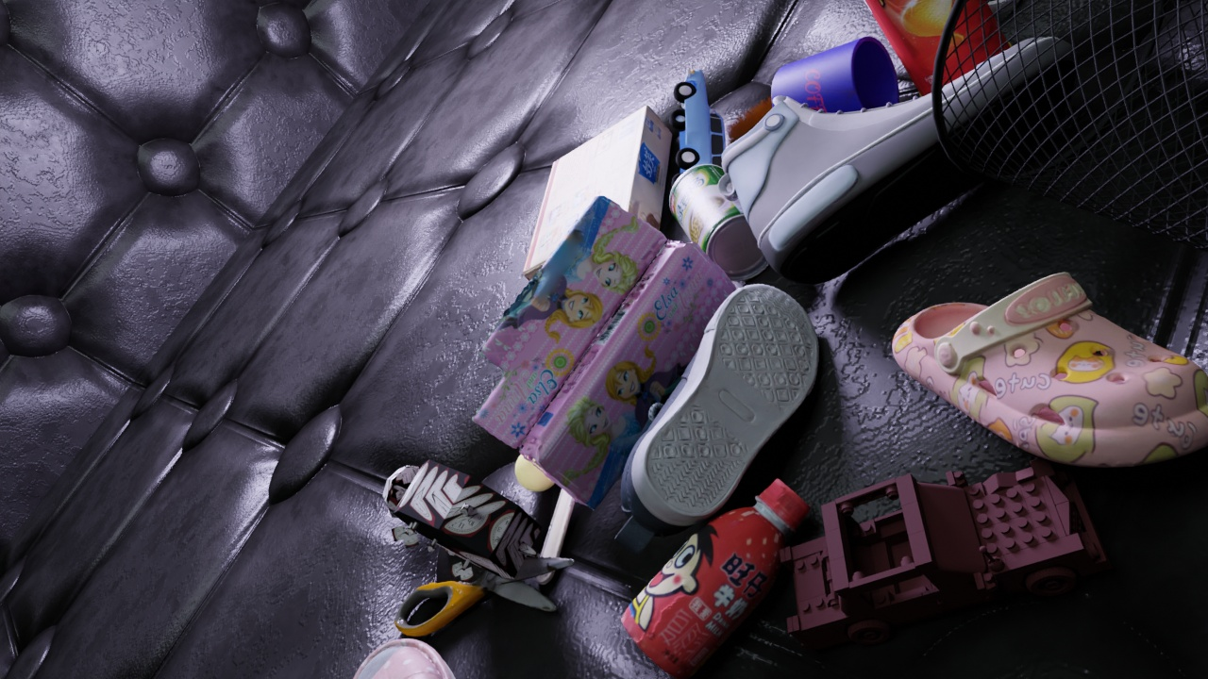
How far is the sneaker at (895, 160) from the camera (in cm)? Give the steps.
Opposite edges: (759, 251), (1068, 43)
Physical size across the view: about 29.0 cm
Apparent size = sqrt((1068 - 759)^2 + (251 - 43)^2) = 372 px
Focal length: about 870 px
Depth = focal length * physical size / apparent size = 870 * 29.0 / 372 = 67.8 cm
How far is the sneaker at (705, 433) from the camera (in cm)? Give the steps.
Opposite edges: (792, 297), (637, 551)
Physical size across the view: about 22.0 cm
Apparent size = sqrt((792 - 637)^2 + (551 - 297)^2) = 298 px
Depth = focal length * physical size / apparent size = 870 * 22.0 / 298 = 64.2 cm
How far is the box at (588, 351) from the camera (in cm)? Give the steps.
Opposite edges: (691, 244), (546, 476)
Physical size across the view: about 22.4 cm
Apparent size = sqrt((691 - 546)^2 + (476 - 244)^2) = 274 px
Depth = focal length * physical size / apparent size = 870 * 22.4 / 274 = 71.1 cm
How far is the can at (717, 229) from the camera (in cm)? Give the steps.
Opposite edges: (688, 169), (741, 280)
Physical size across the view: about 11.5 cm
Apparent size = sqrt((741 - 688)^2 + (280 - 169)^2) = 123 px
Depth = focal length * physical size / apparent size = 870 * 11.5 / 123 = 81.3 cm
